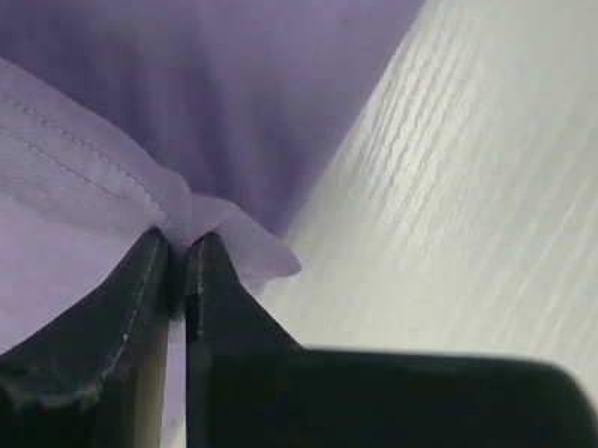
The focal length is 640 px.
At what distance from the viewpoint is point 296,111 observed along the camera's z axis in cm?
18.8

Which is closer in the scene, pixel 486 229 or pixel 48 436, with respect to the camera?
pixel 48 436

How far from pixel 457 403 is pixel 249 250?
13.4 cm

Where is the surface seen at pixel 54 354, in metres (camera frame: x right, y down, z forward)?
(-0.030, 0.016, 0.076)

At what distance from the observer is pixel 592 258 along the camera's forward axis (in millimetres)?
204

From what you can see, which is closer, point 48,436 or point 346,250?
point 48,436

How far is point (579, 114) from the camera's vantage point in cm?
18.8

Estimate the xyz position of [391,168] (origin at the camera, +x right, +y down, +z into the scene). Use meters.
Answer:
(0.026, -0.017, 0.195)

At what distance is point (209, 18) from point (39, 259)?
0.09 m

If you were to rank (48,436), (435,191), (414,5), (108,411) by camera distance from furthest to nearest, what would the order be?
(435,191) → (414,5) → (108,411) → (48,436)

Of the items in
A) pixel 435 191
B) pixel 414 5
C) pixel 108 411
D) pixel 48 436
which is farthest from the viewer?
pixel 435 191

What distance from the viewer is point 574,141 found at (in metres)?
0.19

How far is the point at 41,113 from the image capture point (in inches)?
5.37

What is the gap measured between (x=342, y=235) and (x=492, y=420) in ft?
0.55

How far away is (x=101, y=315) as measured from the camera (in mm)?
92

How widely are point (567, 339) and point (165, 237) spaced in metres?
0.14

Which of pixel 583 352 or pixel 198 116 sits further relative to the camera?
pixel 583 352

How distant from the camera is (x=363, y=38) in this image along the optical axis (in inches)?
7.09

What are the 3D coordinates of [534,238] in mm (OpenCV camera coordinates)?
(68, 4, 202)

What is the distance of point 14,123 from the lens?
136mm

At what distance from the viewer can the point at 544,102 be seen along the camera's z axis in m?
0.19

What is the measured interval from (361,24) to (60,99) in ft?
0.28

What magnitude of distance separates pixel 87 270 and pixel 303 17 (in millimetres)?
102
